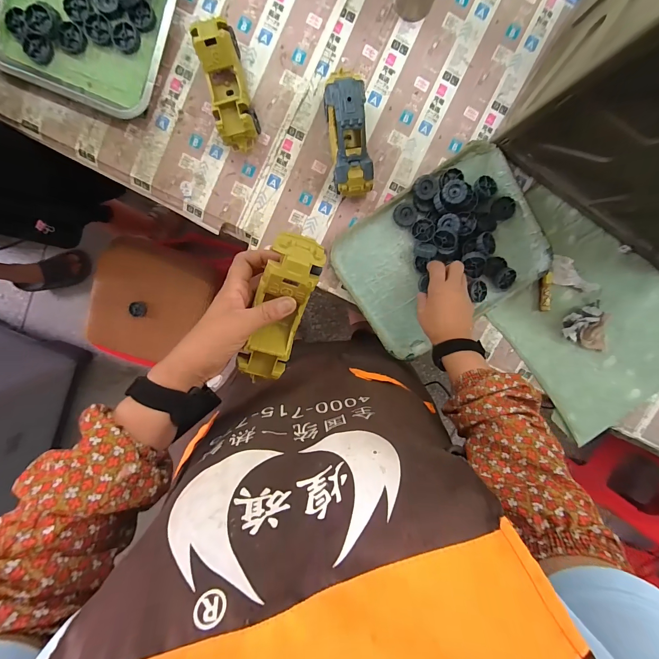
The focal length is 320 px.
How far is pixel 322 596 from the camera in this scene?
0.551 feet

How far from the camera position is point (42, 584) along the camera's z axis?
25.0cm

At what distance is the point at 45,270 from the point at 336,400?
144.4 centimetres

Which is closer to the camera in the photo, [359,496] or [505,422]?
[359,496]

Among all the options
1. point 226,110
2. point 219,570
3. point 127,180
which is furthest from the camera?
point 127,180

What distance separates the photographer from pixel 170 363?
0.298 metres

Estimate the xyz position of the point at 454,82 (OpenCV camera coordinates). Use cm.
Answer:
(20.8, -40.7, 50.0)

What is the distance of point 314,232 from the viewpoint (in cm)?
54.9

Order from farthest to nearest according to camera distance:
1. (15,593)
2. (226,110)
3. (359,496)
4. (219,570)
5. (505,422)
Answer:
(226,110) > (505,422) > (15,593) > (359,496) > (219,570)

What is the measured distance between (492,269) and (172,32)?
0.648m

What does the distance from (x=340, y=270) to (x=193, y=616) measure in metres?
0.463

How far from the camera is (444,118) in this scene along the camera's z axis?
0.511 meters

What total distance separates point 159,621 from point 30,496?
0.584 feet

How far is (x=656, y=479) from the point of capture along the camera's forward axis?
1.252m

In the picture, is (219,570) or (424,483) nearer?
(219,570)

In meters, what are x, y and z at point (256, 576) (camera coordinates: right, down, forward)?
(-0.040, 0.136, 0.183)

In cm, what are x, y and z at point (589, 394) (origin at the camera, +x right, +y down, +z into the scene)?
(50.9, 12.5, 60.5)

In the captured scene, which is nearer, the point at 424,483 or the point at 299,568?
the point at 299,568

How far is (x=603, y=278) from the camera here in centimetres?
57.7

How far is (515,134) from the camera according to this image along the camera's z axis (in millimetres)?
449

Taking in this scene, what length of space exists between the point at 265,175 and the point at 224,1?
264 millimetres

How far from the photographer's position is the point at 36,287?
1.300 meters

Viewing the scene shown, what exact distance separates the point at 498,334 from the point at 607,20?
0.439m
